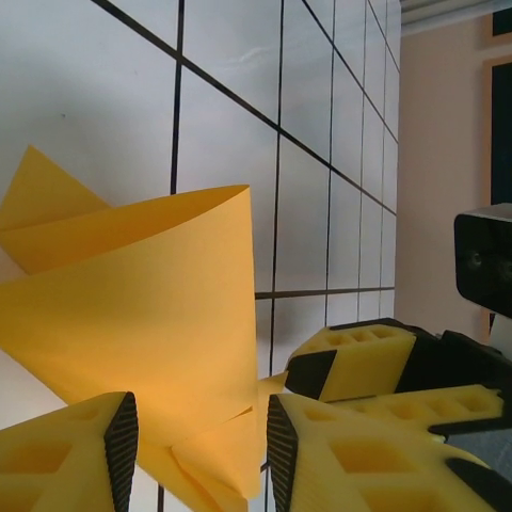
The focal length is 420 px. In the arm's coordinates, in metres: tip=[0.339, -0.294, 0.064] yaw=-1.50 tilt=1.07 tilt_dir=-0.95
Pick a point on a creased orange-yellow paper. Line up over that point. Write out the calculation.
Creased orange-yellow paper: pixel (132, 299)
Spot straight below the gripper: (80, 384)
Offset right in the image ~ 0.003 m
Offset up in the image ~ 0.024 m
Image right, in the arm's axes = (cos(yaw), sin(yaw)) = (cos(-1.50), sin(-1.50)) = (0.071, -0.997)
Image up, in the arm's axes = (-sin(yaw), cos(yaw)) = (0.997, 0.071)
Move = offset right * image right + offset up * image up = 0.003 * (0.071, -0.997) + 0.024 * (0.997, 0.071) = (0.024, -0.001) m
New position = tip + move = (0.339, -0.294) + (0.024, -0.001) = (0.363, -0.295) m
Distance to move = sqrt(0.024**2 + (-0.001)**2) = 0.024 m
Already lined up (within 0.02 m)? 0.024 >= 0.02, so no
